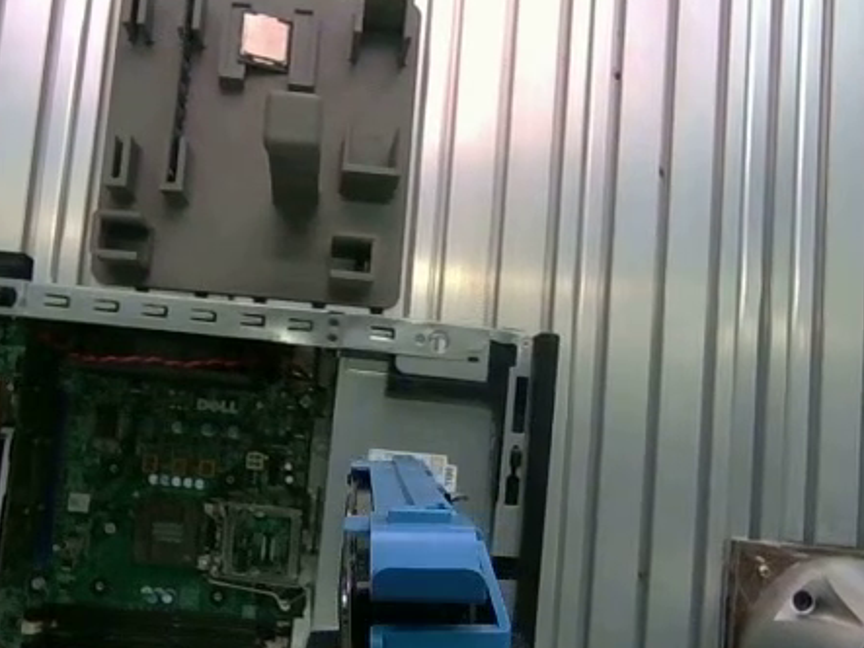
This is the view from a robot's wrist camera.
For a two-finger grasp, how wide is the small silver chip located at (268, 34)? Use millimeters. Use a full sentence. To grasp the small silver chip located at (268, 34), the gripper must open about 33 mm.
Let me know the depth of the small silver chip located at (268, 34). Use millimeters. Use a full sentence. The small silver chip located at (268, 34) has a depth from the camera of 526 mm.
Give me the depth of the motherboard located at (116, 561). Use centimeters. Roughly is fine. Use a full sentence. From the lens, the motherboard located at (116, 561) is about 49 cm away.
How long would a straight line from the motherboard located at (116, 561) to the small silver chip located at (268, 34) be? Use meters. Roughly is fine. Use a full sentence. The 3D distance between the motherboard located at (116, 561) and the small silver chip located at (268, 34) comes to 0.36 m.
